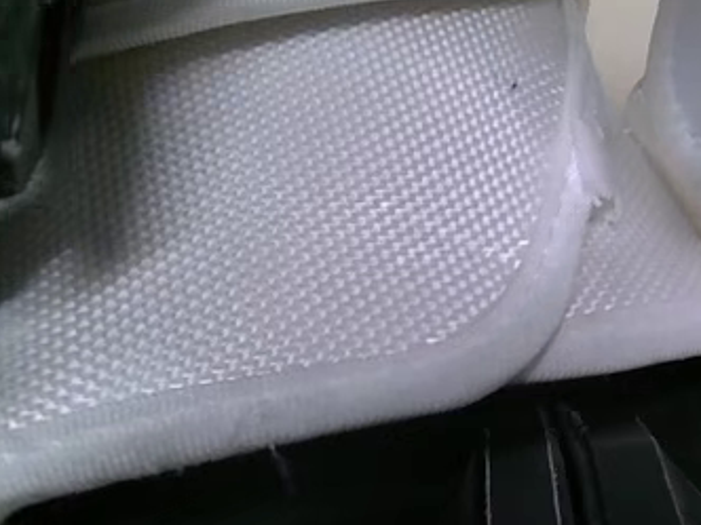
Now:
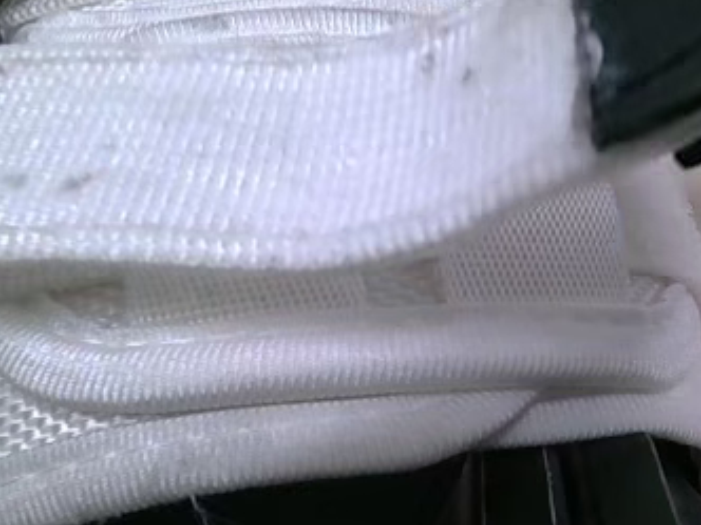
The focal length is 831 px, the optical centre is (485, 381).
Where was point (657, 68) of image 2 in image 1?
moved
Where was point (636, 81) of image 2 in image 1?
moved
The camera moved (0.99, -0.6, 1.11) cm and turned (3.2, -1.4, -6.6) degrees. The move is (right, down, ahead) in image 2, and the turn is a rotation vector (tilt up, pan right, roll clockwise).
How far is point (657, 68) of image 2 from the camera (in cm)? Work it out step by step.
In image 1: it moved, so can't triangulate
Depth by eye ≈ 5.4 cm
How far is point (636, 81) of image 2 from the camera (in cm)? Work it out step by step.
In image 1: it moved, so can't triangulate
Depth by eye ≈ 5.4 cm
